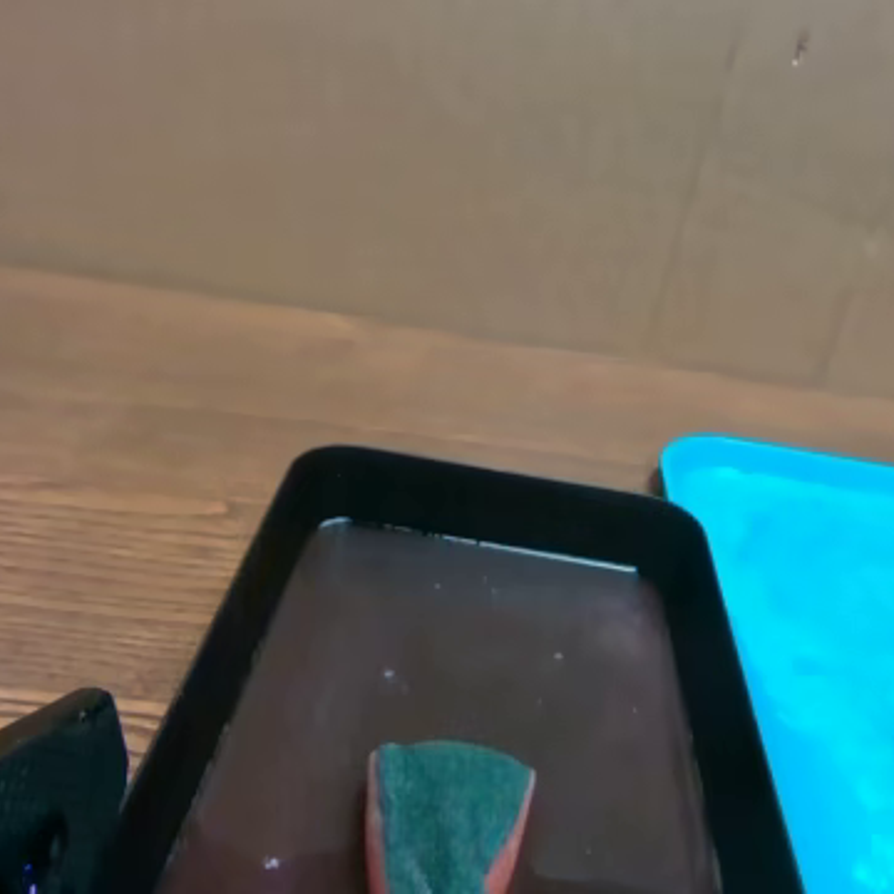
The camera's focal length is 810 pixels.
wrist camera: gripper needs up or down to point at the sponge? -> down
What advance is still needed to bring the fingertips level with the sponge? Report lengths in centimetres. Digits only. -> 10.2
How far to the side of the end effector does the sponge lie? Report lengths in centimetres. Digits only. Count left as positive. -> 2.0
